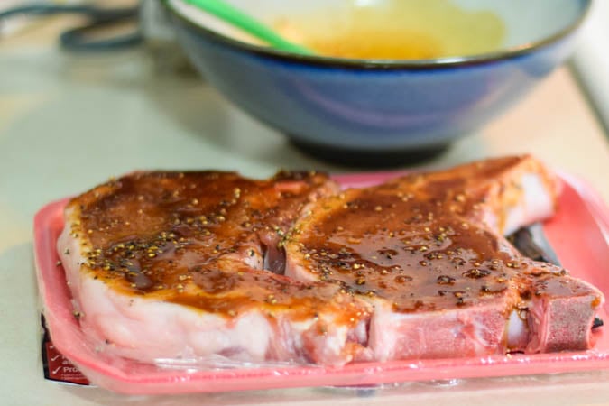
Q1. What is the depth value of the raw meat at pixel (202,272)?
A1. About 44.0 cm.

